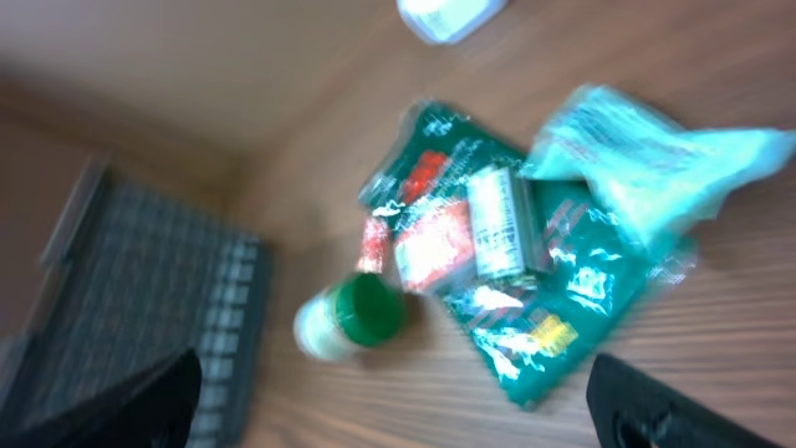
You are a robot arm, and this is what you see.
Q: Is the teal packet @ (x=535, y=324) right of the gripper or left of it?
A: Right.
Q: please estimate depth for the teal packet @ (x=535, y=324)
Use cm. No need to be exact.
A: About 26 cm.
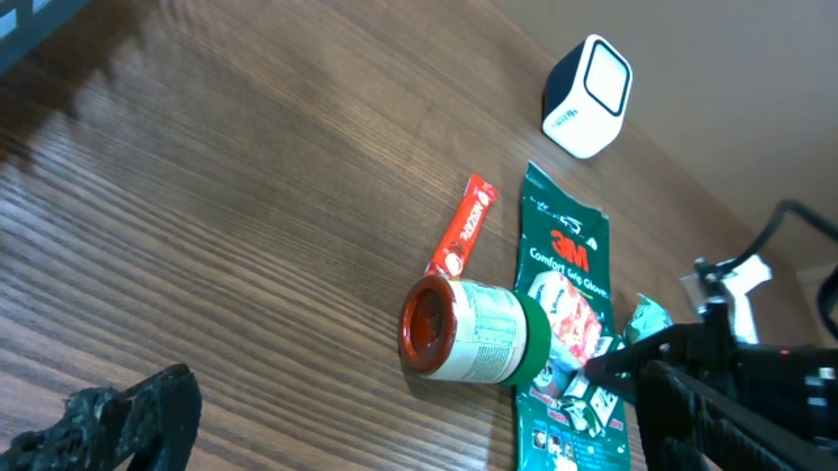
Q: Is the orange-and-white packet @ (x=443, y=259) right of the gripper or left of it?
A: Right.
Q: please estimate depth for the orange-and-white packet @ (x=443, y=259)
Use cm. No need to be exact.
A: About 33 cm.
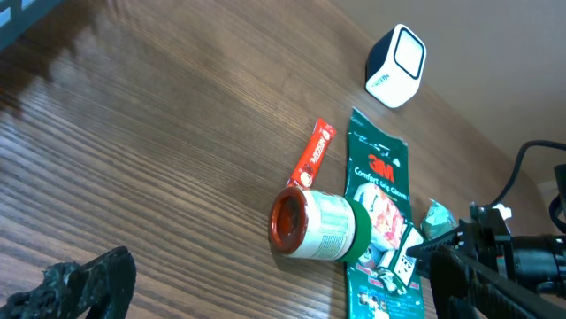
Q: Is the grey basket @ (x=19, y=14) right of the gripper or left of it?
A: Left.
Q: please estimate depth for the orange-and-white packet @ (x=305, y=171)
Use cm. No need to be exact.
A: About 34 cm.
